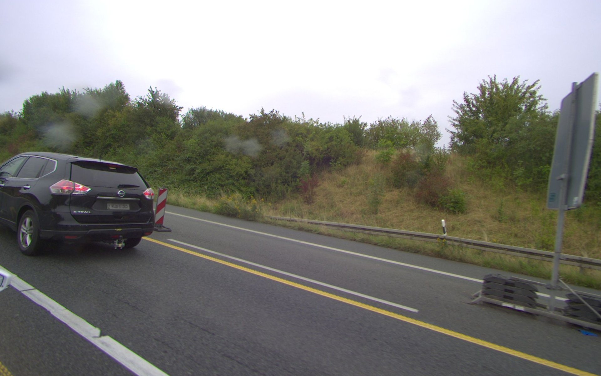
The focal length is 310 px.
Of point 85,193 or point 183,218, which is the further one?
point 183,218

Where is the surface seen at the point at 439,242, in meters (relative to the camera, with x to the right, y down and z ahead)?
(4.94, 1.61, 11.14)

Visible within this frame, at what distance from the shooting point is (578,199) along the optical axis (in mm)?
4739

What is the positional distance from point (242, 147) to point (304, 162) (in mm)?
5175

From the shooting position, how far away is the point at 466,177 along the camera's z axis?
18655 millimetres

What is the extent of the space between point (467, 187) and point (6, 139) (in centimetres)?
6885

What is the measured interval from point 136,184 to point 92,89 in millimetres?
46312

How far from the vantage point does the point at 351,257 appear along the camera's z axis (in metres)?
8.54

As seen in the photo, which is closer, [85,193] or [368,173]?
[85,193]

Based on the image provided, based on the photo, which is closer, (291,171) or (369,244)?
(369,244)

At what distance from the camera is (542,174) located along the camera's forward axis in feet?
54.1

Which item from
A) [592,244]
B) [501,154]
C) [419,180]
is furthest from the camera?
[501,154]

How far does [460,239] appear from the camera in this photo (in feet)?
36.0

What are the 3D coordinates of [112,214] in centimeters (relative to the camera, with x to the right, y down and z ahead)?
(-296, 28, 483)

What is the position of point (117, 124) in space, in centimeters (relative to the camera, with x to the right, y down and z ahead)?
(-2047, -767, 3435)

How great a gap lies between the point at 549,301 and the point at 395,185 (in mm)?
13023

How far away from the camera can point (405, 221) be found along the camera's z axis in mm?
15973

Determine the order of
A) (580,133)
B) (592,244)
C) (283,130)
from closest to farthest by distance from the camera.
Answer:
1. (580,133)
2. (592,244)
3. (283,130)

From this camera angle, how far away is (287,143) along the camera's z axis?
938 inches

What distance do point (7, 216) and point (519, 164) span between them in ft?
71.0

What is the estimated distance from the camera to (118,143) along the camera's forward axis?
112ft

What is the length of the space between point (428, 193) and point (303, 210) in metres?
7.16

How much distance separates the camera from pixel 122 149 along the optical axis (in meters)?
30.7
